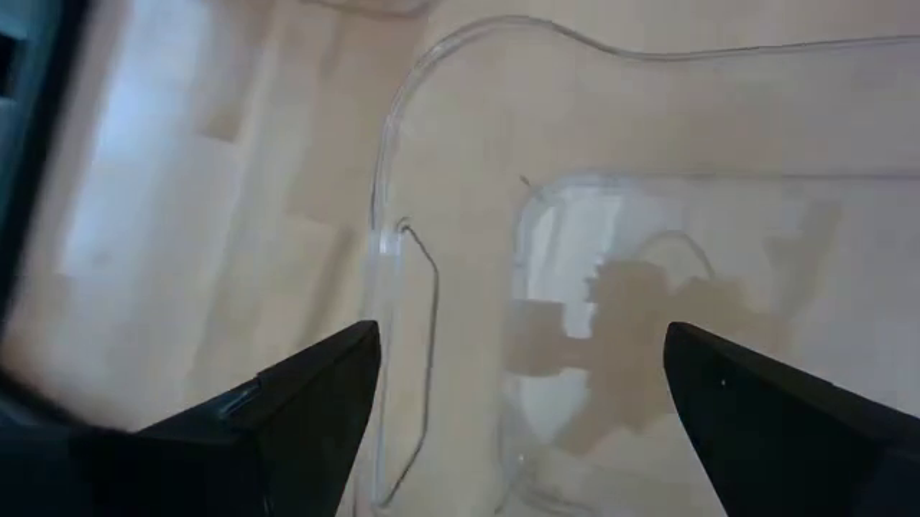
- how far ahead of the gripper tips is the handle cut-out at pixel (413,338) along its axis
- 10.3 centimeters.
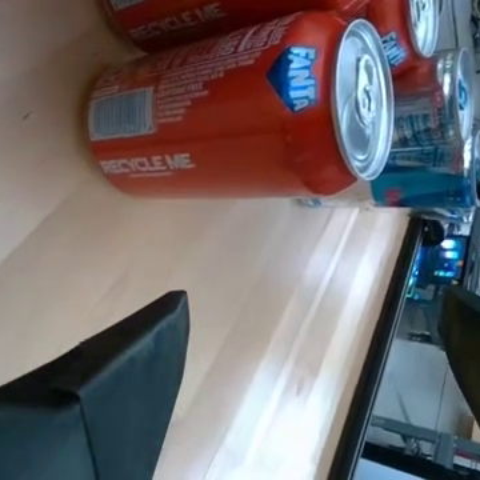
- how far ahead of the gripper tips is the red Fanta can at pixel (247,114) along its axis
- 5.3 centimeters.
